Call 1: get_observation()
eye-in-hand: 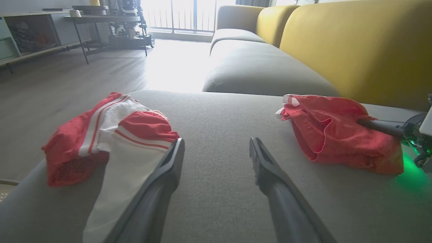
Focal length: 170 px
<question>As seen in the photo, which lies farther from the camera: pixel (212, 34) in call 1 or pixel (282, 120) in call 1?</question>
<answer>Pixel (212, 34) in call 1.</answer>
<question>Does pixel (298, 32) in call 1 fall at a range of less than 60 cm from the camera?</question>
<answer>No.</answer>
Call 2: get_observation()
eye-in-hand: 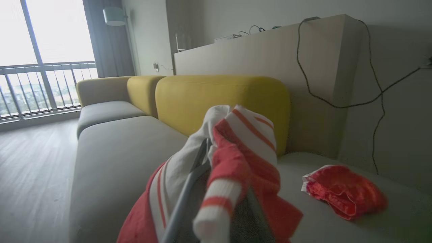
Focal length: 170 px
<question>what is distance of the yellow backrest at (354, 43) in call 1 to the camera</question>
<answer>Around 64.7 cm.</answer>
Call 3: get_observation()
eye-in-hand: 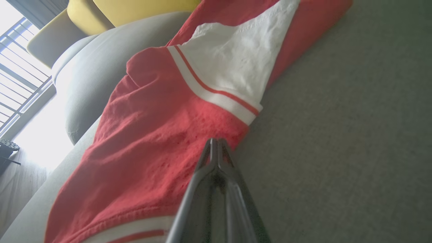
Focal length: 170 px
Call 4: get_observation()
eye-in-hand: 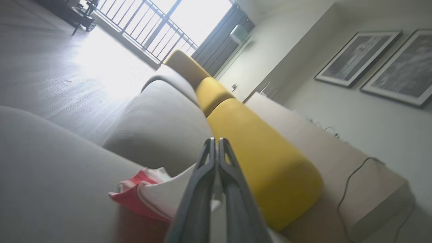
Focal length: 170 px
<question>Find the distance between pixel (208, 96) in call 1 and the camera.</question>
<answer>Around 43.7 cm.</answer>
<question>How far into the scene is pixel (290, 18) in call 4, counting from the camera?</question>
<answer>Around 219.2 cm.</answer>
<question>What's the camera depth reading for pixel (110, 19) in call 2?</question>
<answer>Around 218.0 cm.</answer>
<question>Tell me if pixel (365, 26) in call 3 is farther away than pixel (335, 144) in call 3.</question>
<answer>Yes.</answer>
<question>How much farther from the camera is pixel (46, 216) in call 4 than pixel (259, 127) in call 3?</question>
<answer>7.9 cm.</answer>
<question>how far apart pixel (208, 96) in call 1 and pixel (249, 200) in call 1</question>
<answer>Around 28.9 cm.</answer>
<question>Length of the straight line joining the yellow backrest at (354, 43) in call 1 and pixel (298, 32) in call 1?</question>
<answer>Around 57.6 cm.</answer>
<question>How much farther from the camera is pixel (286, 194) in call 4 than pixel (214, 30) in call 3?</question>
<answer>52.5 cm.</answer>
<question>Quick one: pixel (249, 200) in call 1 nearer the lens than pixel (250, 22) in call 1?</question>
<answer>Yes.</answer>
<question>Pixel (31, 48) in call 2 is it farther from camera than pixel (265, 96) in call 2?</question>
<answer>Yes.</answer>
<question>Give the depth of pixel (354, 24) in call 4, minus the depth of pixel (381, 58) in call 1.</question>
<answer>106.9 cm.</answer>
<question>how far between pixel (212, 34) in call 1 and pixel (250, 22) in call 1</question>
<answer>Around 121.1 cm.</answer>
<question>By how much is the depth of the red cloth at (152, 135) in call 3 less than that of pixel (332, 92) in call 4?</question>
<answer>126.4 cm.</answer>
